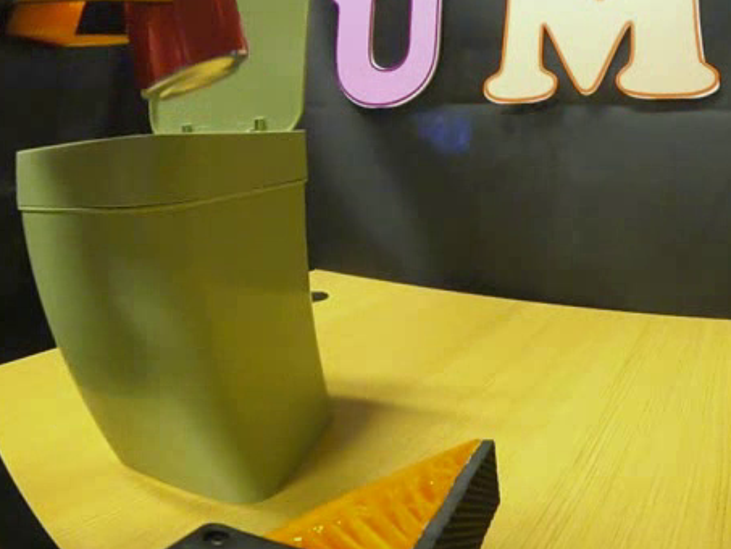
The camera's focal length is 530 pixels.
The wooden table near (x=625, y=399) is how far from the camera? Roughly 44.0 centimeters.
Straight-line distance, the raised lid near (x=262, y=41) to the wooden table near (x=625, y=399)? Best guess: 49.6 centimeters.
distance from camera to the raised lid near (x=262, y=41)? Approximately 42.0 centimeters.
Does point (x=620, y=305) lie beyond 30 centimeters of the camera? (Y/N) Y
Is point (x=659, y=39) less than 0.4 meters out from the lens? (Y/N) N
